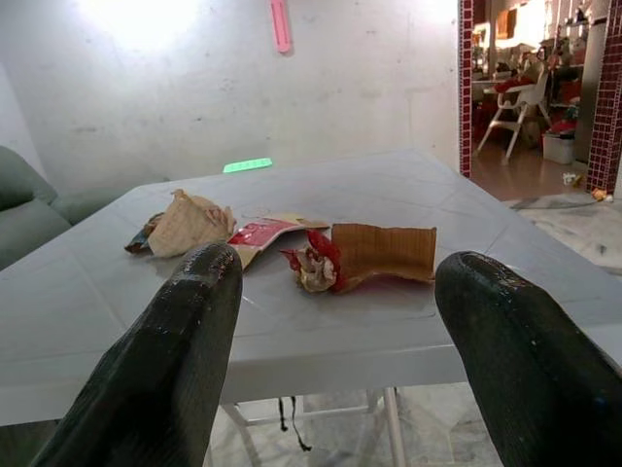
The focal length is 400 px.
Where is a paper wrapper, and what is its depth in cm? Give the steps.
Position in the image: (372, 250)
Edges: (340, 257), (433, 257)
Size in pixels = 433 - 340 = 93 px
True size ≈ 9.6 cm
Distance = focal length * true size / size in pixels = 400 * 9.6 / 93 = 41.3 cm
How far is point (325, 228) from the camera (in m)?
0.558
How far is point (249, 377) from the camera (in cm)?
31.2
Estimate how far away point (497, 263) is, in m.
0.087
